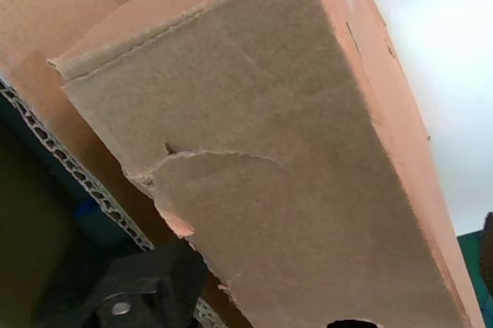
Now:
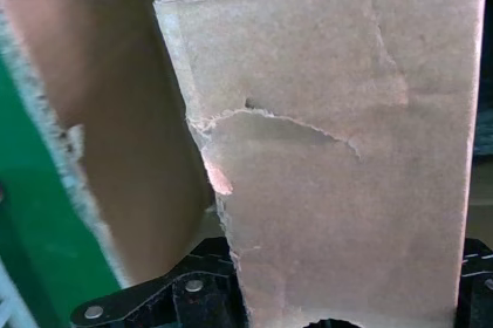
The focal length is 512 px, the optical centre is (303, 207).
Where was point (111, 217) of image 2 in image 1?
out of view
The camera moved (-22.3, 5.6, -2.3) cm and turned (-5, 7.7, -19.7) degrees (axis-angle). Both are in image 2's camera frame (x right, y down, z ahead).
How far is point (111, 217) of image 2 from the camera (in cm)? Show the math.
In image 1: out of view, so can't triangulate
Depth ≈ 27.7 cm
